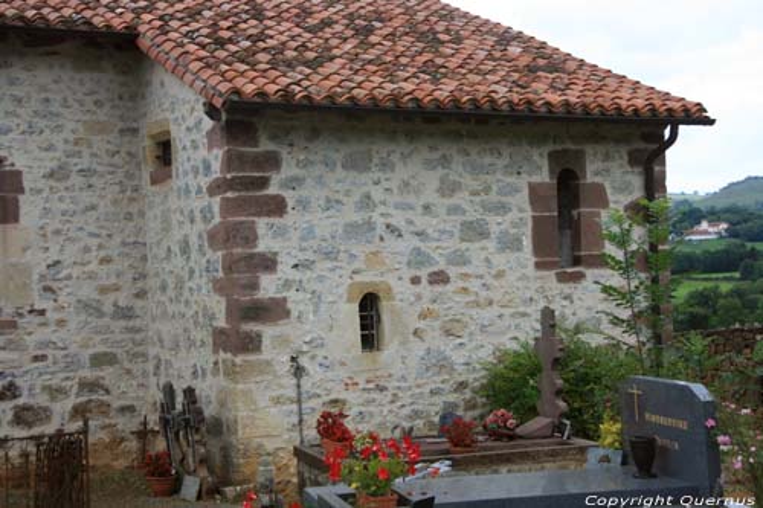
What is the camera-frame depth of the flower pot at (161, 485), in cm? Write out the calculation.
Edges: (146, 483), (176, 483)
Physical size across the view ≈ 27.8 cm
Apparent size = 176 − 146 = 30 px
Focal length ≈ 1160 px
Depth = focal length × physical size / apparent size = 1160 × 27.8 / 30 = 1074.9 cm
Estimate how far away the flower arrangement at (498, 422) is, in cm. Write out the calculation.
Edges: (482, 423), (518, 423)
Physical size across the view ≈ 32.0 cm
Apparent size = 518 − 482 = 36 px
Depth = focal length × physical size / apparent size = 1160 × 32.0 / 36 = 1031.1 cm
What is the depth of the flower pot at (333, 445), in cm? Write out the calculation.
Edges: (320, 443), (350, 447)
Physical size across the view ≈ 24.5 cm
Apparent size = √((350 − 320)² + (447 − 443)²) = 30 px
Depth = focal length × physical size / apparent size = 1160 × 24.5 / 30 = 947.3 cm
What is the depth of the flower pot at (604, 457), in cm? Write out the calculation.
Edges: (586, 456), (622, 456)
Physical size across the view ≈ 28.9 cm
Apparent size = 622 − 586 = 36 px
Depth = focal length × physical size / apparent size = 1160 × 28.9 / 36 = 931.2 cm
